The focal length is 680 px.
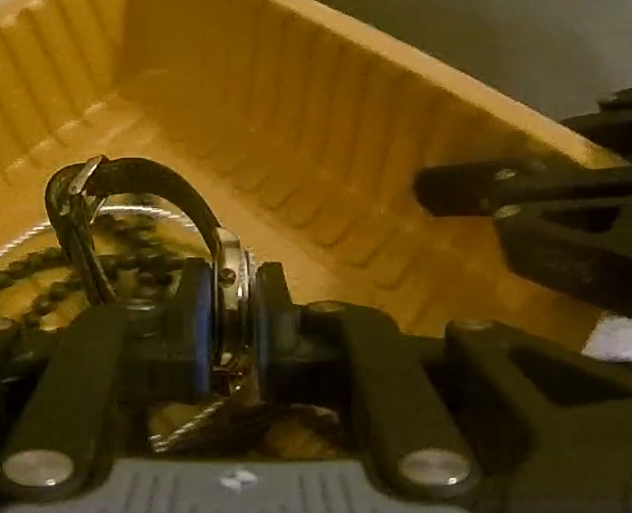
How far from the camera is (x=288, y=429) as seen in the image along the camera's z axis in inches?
8.93

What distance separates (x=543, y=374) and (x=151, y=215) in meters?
0.208

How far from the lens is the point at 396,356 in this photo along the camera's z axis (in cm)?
9.1

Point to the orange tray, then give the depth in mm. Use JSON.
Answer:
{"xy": [165, 45], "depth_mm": 308}

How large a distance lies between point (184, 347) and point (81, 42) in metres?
0.241

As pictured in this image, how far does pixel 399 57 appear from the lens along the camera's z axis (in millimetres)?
233

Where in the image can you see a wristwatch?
(233, 276)

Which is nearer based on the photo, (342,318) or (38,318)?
(342,318)

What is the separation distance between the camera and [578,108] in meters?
0.318

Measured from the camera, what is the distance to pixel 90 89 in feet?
1.015

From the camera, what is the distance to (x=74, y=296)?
0.828 feet

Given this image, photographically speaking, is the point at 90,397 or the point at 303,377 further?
the point at 303,377

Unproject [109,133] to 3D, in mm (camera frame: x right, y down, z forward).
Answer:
(-97, -56, 305)

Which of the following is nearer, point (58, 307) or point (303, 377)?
point (303, 377)

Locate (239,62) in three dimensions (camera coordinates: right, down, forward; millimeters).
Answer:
(-33, -83, 283)

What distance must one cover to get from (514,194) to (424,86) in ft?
0.190

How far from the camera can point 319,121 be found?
10.70 inches

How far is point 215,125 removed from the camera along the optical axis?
303 mm

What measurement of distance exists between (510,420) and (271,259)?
19.4 cm
